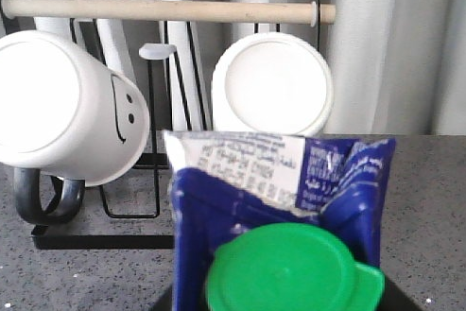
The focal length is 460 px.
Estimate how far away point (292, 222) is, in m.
0.10
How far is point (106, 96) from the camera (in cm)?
28.1
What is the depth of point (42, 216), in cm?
30.5
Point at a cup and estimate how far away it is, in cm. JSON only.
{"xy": [68, 117], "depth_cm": 26.7}
